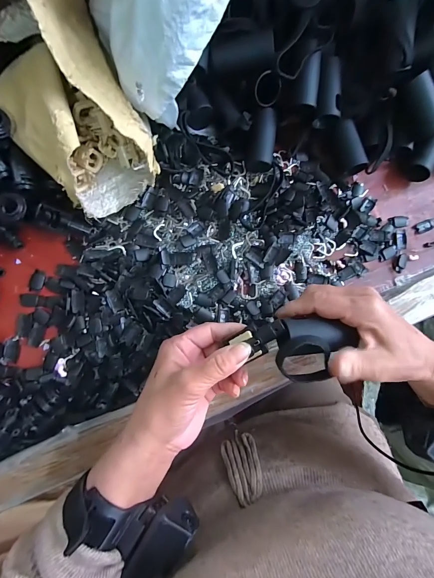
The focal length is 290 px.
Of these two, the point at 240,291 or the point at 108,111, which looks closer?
the point at 108,111

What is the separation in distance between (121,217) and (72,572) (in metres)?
0.299

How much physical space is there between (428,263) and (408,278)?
0.033m

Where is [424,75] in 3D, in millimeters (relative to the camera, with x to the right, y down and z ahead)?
(213, -219, 296)

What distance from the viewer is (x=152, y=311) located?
0.297m

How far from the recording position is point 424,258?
1.150ft

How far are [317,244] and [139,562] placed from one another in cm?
33.3

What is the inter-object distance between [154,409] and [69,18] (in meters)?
0.322

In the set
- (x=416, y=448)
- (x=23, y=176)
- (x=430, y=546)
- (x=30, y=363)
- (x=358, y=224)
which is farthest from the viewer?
(x=358, y=224)

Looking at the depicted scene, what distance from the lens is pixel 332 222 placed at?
1.094 ft

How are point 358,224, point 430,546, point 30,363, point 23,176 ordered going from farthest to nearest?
1. point 358,224
2. point 30,363
3. point 23,176
4. point 430,546

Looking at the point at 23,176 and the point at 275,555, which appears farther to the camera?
the point at 23,176

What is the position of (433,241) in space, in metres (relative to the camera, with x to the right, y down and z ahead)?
(0.265, -0.058, 0.352)

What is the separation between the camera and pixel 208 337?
0.243 meters

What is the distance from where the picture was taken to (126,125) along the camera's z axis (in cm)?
26.7

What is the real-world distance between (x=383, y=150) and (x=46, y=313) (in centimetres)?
41.6

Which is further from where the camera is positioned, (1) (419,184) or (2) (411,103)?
(1) (419,184)

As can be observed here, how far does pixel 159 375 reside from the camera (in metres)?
0.218

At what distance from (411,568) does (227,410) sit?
17.6cm

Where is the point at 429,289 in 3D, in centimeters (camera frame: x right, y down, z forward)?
(24.4, 0.0, 33.1)

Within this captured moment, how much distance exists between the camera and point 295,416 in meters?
0.395

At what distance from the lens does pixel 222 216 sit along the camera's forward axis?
319 mm

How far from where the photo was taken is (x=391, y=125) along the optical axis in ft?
1.062
